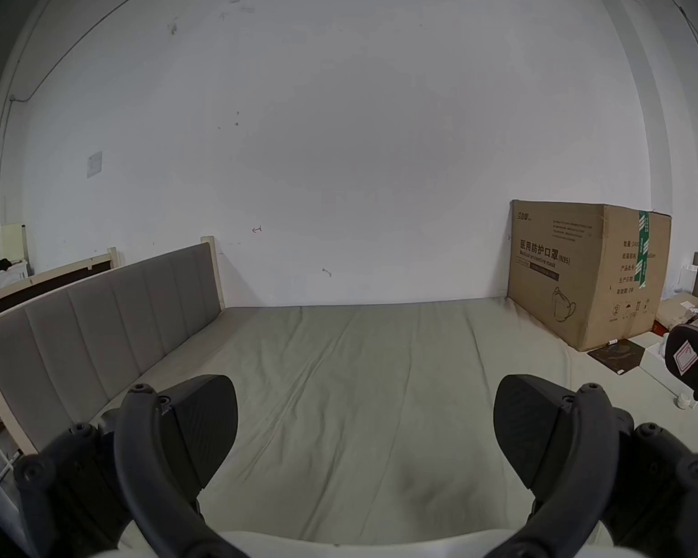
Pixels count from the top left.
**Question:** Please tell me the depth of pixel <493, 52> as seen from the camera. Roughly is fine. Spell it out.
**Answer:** eight hundred twenty-six millimetres

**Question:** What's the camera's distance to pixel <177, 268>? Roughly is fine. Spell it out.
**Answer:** nine hundred fifteen millimetres

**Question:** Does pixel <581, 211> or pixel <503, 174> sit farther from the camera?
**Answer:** pixel <503, 174>

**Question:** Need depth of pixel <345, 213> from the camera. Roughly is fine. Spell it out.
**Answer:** one thousand one hundred forty-six millimetres

